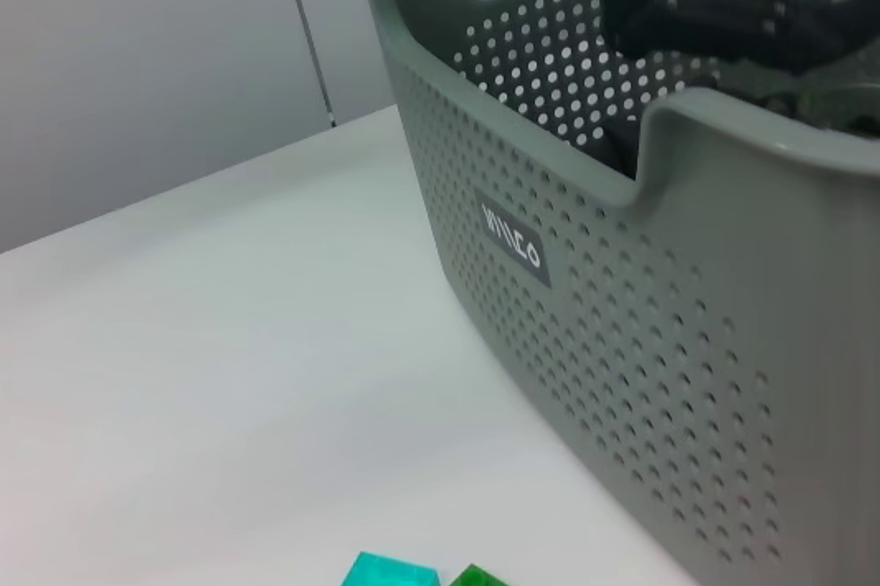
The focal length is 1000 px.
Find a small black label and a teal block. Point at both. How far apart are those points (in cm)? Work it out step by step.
Small black label: pixel (514, 236), depth ≈ 35.2 cm
Teal block: pixel (378, 580), depth ≈ 35.6 cm
Gap across the image ≈ 13.1 cm
Depth gap = 35.6 - 35.2 = 0.4 cm
Straight-line distance = √(gap across the image² + depth gap²) = √(13.1² + 0.4²) = 13.1 cm
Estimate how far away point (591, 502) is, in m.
0.38
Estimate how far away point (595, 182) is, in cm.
26.6
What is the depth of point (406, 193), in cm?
62.0
